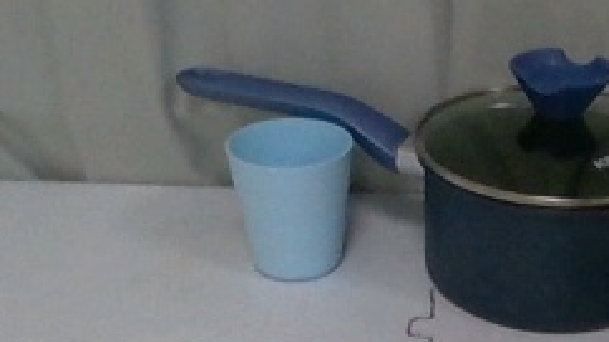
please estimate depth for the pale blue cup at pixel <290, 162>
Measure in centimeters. 63.3 centimeters
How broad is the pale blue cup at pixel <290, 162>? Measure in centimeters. 6.2 centimeters
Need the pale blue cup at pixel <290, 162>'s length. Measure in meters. 0.102 meters
